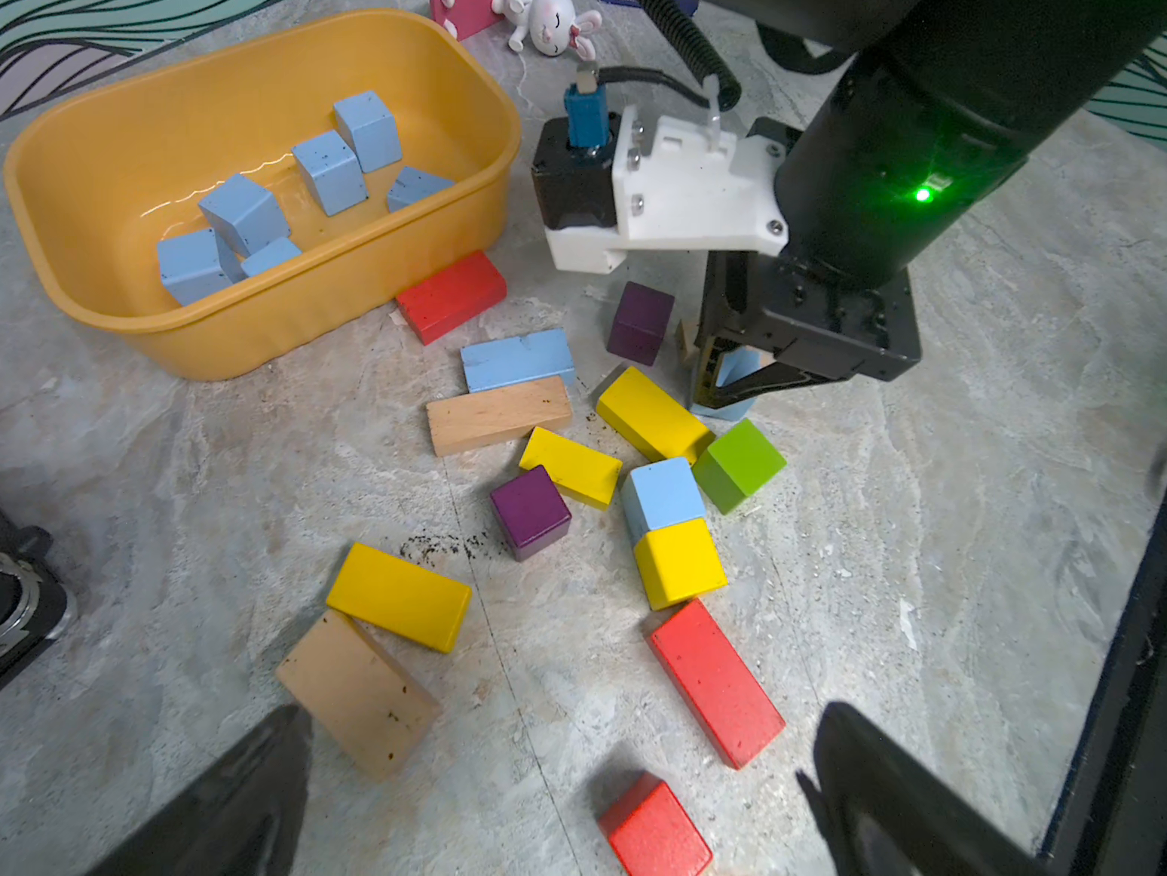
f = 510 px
Imagine showing someone this image flipped left-to-right; which object would they see farther left, the rabbit figurine or the blue cube near (332, 176)? the rabbit figurine
Is it false that the yellow tub near (111, 170) is bigger than the blue cube near (332, 176) in real life? no
At the same range, which of the blue cube near (332, 176) or the yellow tub near (111, 170) would return more points to a depth camera? the yellow tub
Reading the photo row by row from the bottom, which of the blue cube near (332, 176) or the rabbit figurine would you reach first? the blue cube
Suppose the picture is mirrored left-to-right. Is the rabbit figurine then to the right or left of the blue cube near (332, 176)? left
Which way should the wrist camera pan, left or right, to bring the yellow tub near (111, 170) to the middle of the image? left
